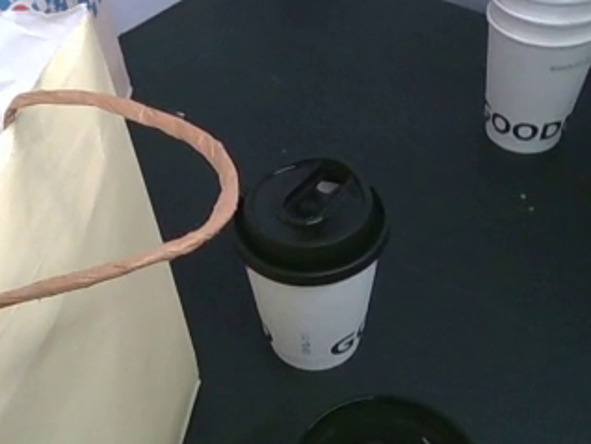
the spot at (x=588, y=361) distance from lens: 18.3 inches
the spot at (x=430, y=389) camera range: 17.9 inches
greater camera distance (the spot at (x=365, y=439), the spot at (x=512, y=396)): the spot at (x=512, y=396)
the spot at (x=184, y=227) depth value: 22.1 inches
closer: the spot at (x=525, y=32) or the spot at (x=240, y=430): the spot at (x=240, y=430)
